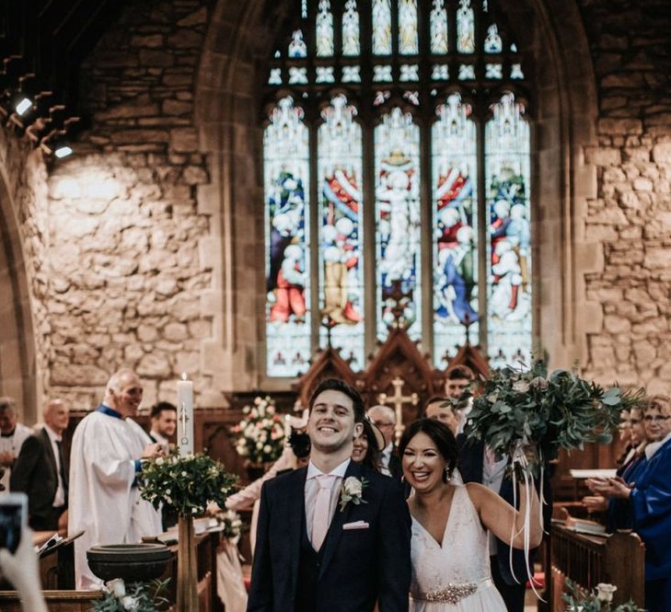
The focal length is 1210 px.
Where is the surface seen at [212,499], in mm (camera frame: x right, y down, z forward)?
(-472, 739, 4616)

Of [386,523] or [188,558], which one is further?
[188,558]

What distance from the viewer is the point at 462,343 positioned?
38.4 ft

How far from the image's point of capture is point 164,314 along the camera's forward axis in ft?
37.0

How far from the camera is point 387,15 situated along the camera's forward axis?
39.8 feet

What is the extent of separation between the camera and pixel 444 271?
11841 millimetres

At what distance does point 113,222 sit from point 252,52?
2148 mm

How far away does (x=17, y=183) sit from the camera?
10182 mm

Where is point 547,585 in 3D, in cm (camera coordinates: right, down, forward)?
(119, 157, 678)

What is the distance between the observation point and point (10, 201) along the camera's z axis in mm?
9792

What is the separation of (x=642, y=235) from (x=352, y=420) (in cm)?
810

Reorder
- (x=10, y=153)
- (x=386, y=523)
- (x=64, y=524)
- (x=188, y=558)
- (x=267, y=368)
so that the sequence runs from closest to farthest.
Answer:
(x=386, y=523) → (x=188, y=558) → (x=64, y=524) → (x=10, y=153) → (x=267, y=368)

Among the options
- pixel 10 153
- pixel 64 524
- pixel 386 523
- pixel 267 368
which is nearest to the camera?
pixel 386 523

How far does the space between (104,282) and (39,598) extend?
9680mm

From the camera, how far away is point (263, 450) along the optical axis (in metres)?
10.2

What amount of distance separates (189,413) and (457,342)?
7.43 meters

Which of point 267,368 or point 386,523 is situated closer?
point 386,523

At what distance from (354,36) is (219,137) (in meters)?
1.82

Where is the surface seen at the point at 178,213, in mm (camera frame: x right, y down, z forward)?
(-1483, -867, 11360)

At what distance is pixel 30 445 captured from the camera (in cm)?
795

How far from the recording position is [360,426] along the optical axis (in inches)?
148

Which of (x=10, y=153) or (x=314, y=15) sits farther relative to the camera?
(x=314, y=15)

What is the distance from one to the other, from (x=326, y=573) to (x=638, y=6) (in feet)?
30.0
